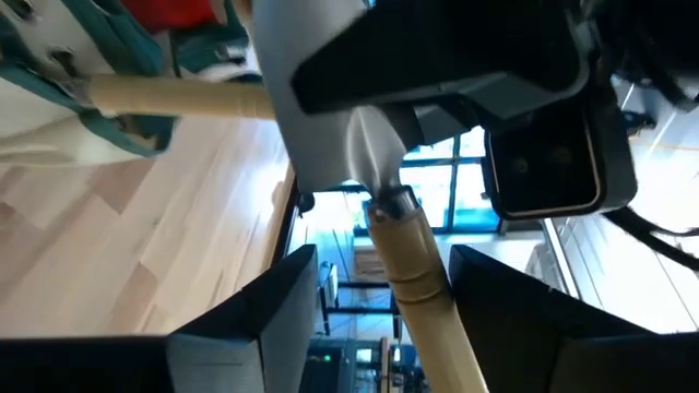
Give the depth of the spot at pixel (152, 261) relative to the camera.
(A) 55.3 cm (B) 35.1 cm
B

depth of the spot at pixel (386, 106)
(A) 10.3 cm (B) 17.8 cm
A

How far from the spot at pixel (152, 261) is the spot at pixel (386, 106)?
(A) 17.9 cm (B) 9.5 cm (C) 33.9 cm (D) 5.0 cm
C

